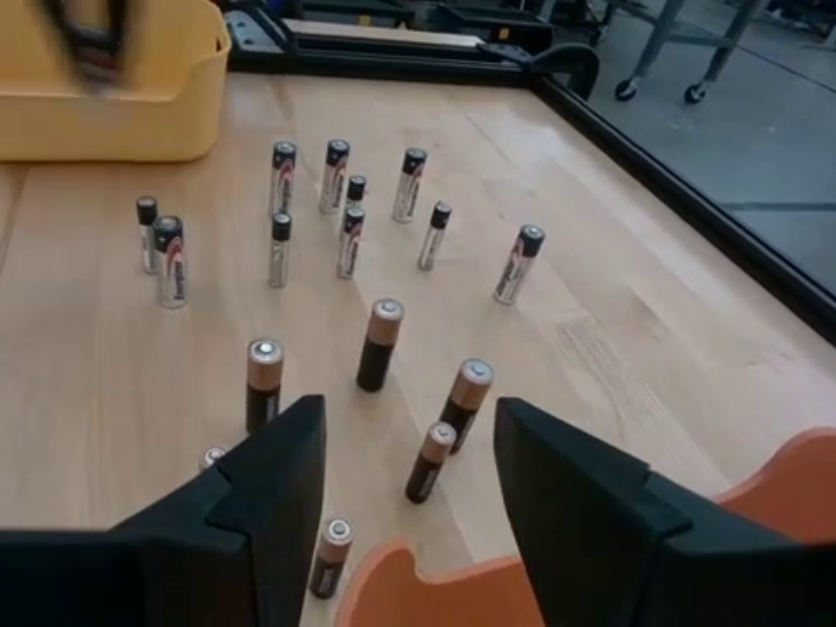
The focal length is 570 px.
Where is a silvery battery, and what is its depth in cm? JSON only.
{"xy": [340, 147], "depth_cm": 33.4}
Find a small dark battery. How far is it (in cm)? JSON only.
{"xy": [385, 319], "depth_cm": 23.2}
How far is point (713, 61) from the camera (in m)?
2.951
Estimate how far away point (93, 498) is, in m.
0.202
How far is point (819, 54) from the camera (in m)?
3.814
